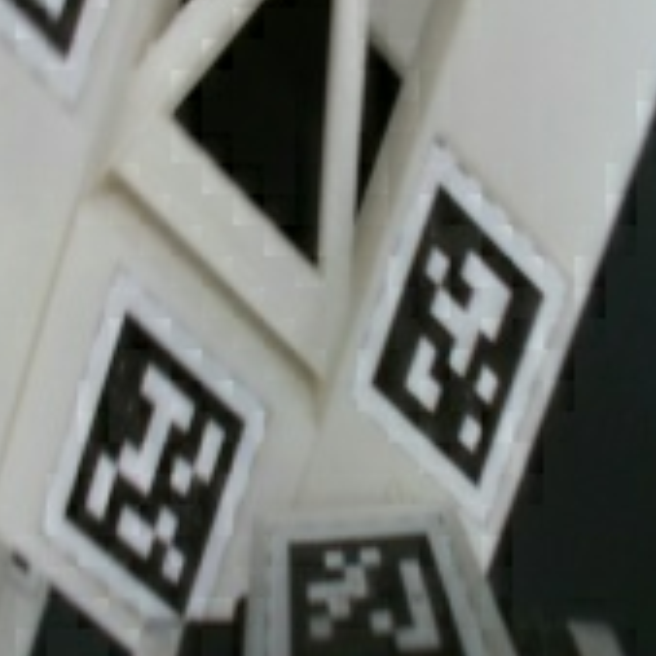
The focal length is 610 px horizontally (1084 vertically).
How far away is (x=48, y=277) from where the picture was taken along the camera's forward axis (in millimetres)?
92

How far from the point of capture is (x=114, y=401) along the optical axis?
9.6cm

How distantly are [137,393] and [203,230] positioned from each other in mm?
18

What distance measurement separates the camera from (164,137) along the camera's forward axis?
3.89 inches

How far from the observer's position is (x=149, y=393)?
9.6cm

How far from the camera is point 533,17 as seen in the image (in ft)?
0.307

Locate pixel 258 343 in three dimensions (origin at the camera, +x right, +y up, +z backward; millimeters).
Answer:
(-11, -1, -99)

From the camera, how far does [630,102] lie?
0.314 feet

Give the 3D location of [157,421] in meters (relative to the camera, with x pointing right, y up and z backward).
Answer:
(-0.027, -0.008, -0.097)

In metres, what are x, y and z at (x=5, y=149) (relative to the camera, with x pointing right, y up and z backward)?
(-0.047, 0.015, -0.090)

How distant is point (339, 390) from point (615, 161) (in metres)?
0.048

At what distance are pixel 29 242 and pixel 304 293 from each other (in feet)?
0.138

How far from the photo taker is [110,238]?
9.3 centimetres

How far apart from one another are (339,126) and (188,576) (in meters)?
0.048

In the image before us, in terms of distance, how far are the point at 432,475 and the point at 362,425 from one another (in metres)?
0.013

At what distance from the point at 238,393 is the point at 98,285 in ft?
0.076

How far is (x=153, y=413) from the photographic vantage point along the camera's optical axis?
0.097 m

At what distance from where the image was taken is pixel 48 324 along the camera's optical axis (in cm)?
9.3
